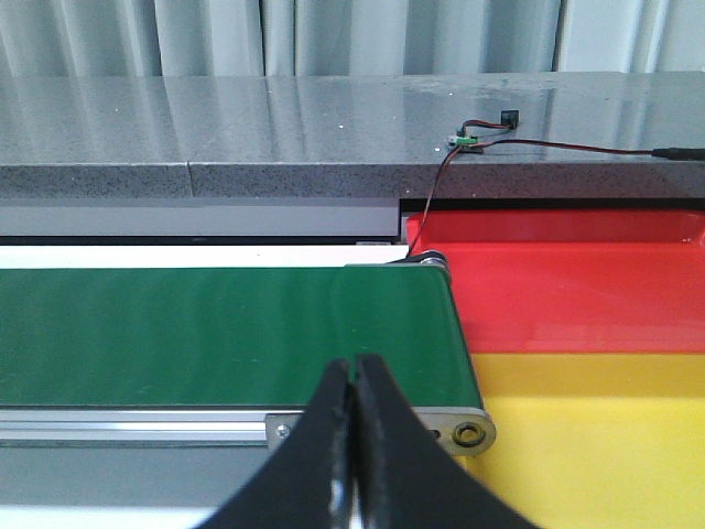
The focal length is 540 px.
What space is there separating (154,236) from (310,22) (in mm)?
654

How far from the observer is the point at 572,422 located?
1.149ft

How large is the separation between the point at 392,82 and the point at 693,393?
78.8cm

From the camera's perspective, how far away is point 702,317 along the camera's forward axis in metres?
0.45

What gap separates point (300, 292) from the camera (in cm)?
37.5

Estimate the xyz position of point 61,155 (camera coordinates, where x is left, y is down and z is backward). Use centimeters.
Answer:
(31.5, -10.5, -59.8)

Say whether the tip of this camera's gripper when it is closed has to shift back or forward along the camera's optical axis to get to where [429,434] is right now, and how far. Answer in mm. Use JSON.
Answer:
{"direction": "back", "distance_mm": 33}

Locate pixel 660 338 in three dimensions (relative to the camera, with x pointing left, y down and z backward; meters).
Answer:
(-0.244, 0.068, -0.429)

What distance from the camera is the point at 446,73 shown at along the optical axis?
113.9cm

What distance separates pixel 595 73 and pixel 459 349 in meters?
0.96

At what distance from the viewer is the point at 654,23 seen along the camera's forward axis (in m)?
1.04

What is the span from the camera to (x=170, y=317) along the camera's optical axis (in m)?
0.35

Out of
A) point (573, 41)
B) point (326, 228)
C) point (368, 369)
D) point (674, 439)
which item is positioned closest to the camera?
point (368, 369)

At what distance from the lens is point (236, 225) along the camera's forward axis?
0.61m

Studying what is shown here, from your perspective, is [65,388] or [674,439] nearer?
[65,388]

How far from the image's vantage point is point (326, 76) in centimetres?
109.5

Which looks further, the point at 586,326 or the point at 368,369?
the point at 586,326

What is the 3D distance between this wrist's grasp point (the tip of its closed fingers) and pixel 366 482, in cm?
2.6

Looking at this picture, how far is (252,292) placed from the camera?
376 millimetres

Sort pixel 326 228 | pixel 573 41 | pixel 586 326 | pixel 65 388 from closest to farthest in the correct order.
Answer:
pixel 65 388 < pixel 586 326 < pixel 326 228 < pixel 573 41

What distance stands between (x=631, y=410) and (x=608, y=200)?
28.3 cm

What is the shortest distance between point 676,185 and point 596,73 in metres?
0.62

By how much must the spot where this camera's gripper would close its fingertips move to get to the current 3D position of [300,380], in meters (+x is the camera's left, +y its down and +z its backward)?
(0.029, 0.038, -0.176)

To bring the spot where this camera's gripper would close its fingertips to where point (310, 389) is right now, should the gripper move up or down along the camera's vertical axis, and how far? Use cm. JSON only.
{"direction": "down", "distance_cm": 4.1}

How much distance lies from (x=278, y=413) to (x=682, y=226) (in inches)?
19.71

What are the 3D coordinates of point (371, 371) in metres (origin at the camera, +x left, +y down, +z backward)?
(-0.005, 0.024, -0.109)
